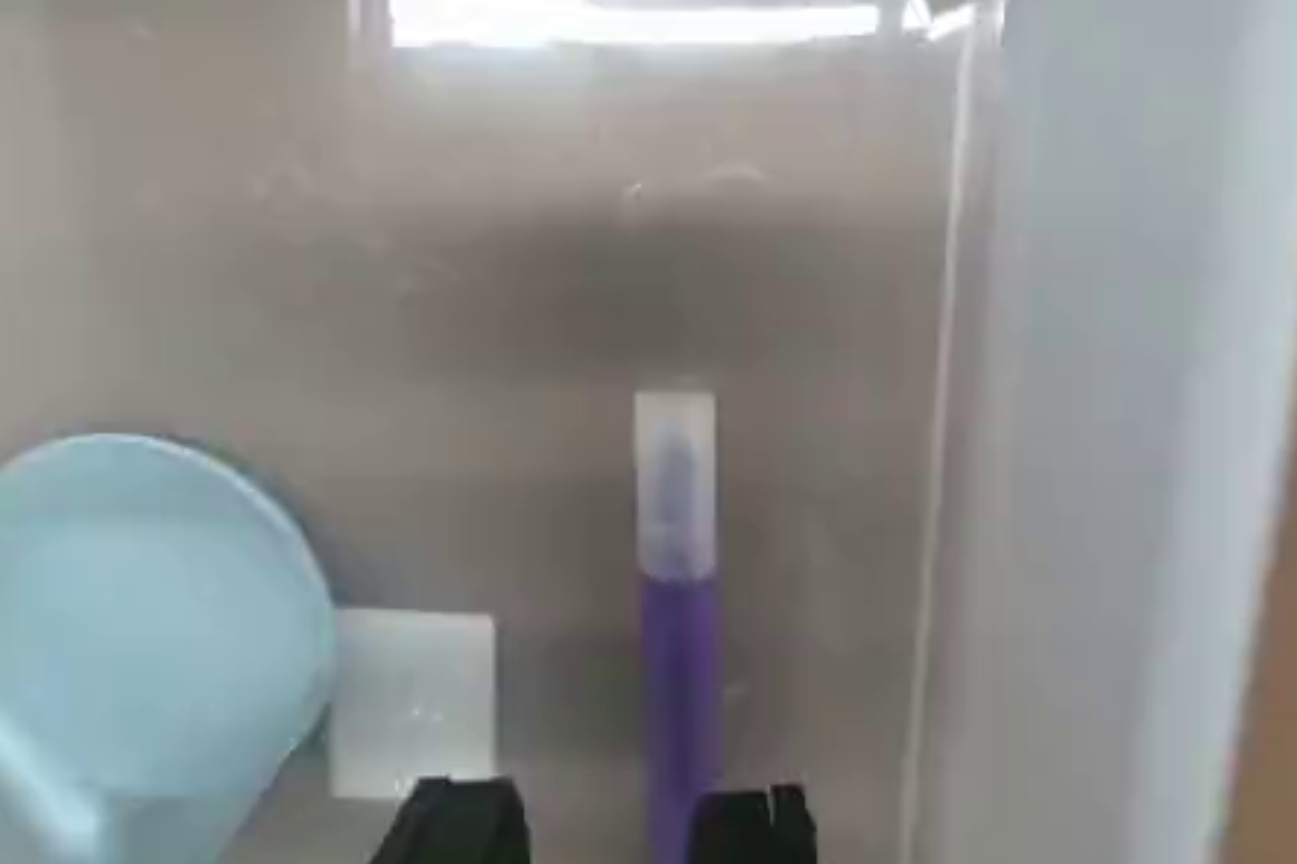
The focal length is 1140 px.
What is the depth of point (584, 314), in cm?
22.1
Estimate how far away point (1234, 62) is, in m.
0.208
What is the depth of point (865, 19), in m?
0.206
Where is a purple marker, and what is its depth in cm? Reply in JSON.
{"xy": [671, 417], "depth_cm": 22.7}
